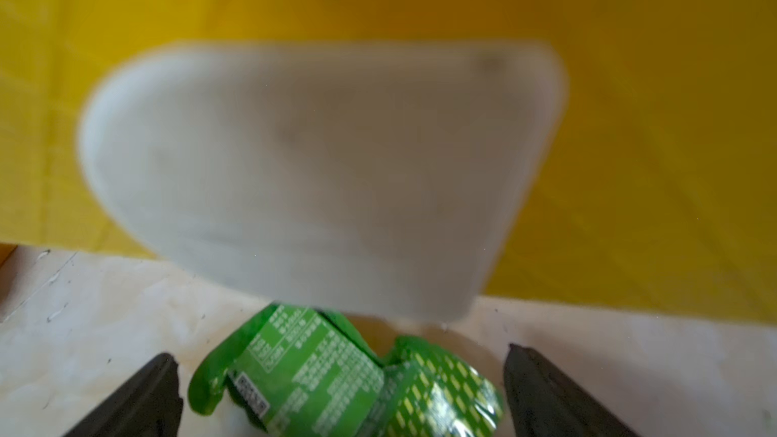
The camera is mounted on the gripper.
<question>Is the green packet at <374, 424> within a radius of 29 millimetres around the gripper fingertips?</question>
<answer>Yep</answer>
